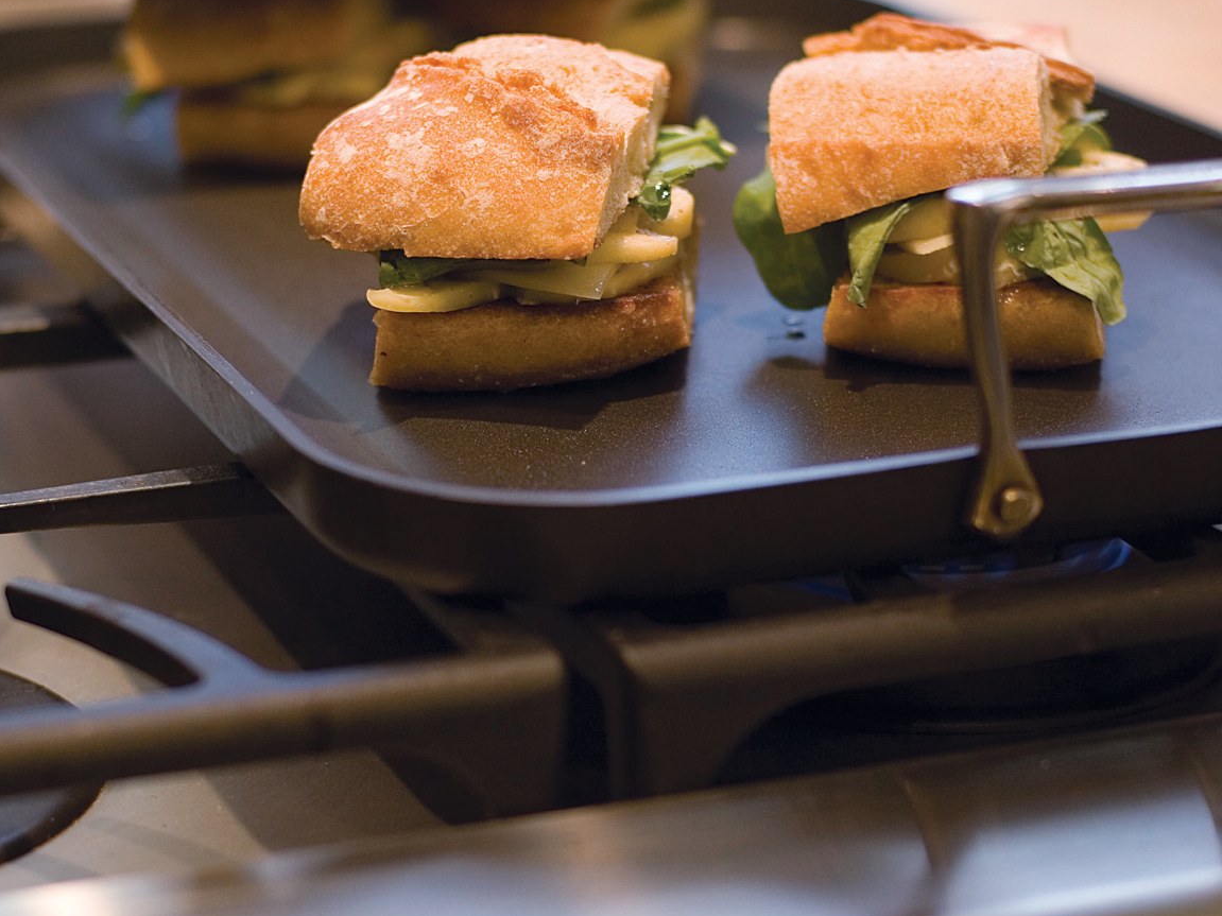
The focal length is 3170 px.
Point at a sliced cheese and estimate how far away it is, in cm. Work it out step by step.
Location: (565, 277)
Opposite edges: (368, 303), (691, 228)
Span in the image = sqrt((691 - 368)**2 + (303 - 228)**2) = 332 px
Real span ~ 7.8 cm
Depth = focal length * real span / span in the image = 3170 * 7.8 / 332 = 74.5 cm
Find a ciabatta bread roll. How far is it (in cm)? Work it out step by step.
Location: (517, 212)
Opposite edges: (302, 204), (693, 221)
Span in the image = sqrt((693 - 302)**2 + (221 - 204)**2) = 391 px
Real span ~ 9.1 cm
Depth = focal length * real span / span in the image = 3170 * 9.1 / 391 = 73.8 cm
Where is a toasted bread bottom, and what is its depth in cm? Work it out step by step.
Location: (534, 341)
Opposite edges: (375, 361), (693, 321)
Span in the image = sqrt((693 - 375)**2 + (361 - 321)**2) = 321 px
Real span ~ 7.5 cm
Depth = focal length * real span / span in the image = 3170 * 7.5 / 321 = 74.1 cm
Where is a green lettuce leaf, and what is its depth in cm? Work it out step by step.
Location: (787, 253)
Opposite edges: (742, 188), (827, 298)
Span in the image = sqrt((827 - 742)**2 + (298 - 188)**2) = 139 px
Real span ~ 3.4 cm
Depth = focal length * real span / span in the image = 3170 * 3.4 / 139 = 77.5 cm
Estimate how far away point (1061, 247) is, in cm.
73.6
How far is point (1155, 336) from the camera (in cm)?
77.1
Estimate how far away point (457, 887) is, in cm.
59.4
